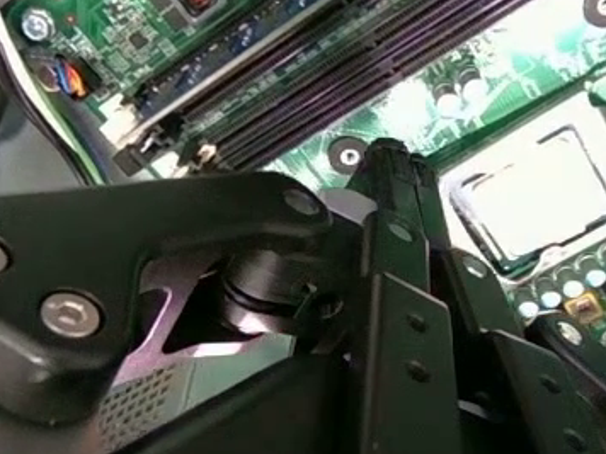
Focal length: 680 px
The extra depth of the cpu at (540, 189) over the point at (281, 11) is 1.6 inches.
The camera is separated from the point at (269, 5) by 6.0 inches.
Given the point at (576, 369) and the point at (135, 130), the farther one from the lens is the point at (135, 130).
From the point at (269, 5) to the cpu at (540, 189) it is 3.5 inches.
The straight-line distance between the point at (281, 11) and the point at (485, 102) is 2.5 inches.
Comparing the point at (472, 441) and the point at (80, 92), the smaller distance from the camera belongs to the point at (472, 441).
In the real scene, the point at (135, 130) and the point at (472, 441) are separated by 4.4 inches, point to point.
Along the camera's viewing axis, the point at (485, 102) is 6.9 inches out.
